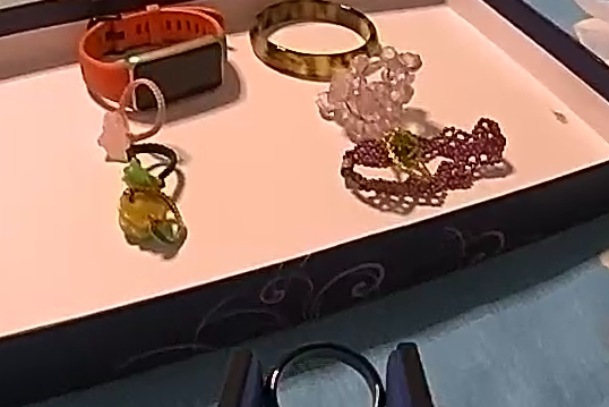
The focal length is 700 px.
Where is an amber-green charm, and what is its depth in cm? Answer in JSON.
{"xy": [153, 222], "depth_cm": 22.8}
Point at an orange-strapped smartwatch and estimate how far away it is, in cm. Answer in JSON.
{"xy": [172, 49], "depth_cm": 27.6}
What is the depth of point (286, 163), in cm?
26.8
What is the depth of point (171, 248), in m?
0.231
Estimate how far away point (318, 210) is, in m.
0.251
